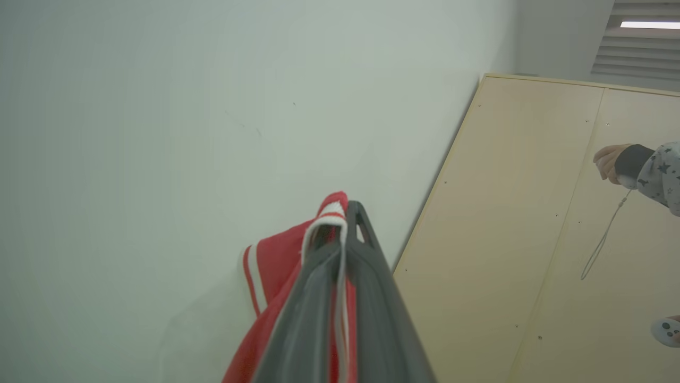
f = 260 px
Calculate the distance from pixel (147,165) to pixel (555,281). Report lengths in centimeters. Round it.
76 centimeters
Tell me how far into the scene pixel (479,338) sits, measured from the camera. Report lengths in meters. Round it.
0.58 meters
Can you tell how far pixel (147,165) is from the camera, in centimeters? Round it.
26 centimeters
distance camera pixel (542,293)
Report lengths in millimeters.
556 millimeters
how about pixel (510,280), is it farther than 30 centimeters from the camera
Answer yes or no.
yes
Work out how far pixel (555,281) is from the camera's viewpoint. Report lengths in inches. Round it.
22 inches
